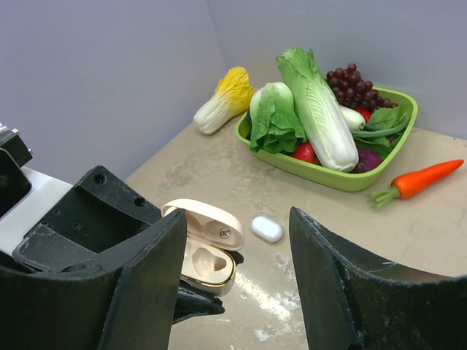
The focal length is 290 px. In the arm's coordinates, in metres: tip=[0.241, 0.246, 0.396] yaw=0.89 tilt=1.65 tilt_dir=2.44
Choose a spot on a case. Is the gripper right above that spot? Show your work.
Case: pixel (212, 265)
Where the gripper would land: (245, 234)
Gap right in the image ~ -0.022 m
Gap up in the image ~ -0.011 m
Image right, in the arm's axes = (cos(yaw), sin(yaw)) = (cos(0.89), sin(0.89)) = (0.629, 0.777)
Image up, in the arm's axes = (-sin(yaw), cos(yaw)) = (-0.777, 0.629)
Move = gap right * image right + gap up * image up = -0.022 * (0.629, 0.777) + (-0.011) * (-0.777, 0.629) = (-0.005, -0.024) m
Target = tip + move = (0.241, 0.246) + (-0.005, -0.024) = (0.236, 0.222) m
Length of the move = sqrt((-0.005)**2 + (-0.024)**2) = 0.025 m
Lined up (within 0.02 m)? 0.025 >= 0.02, so no
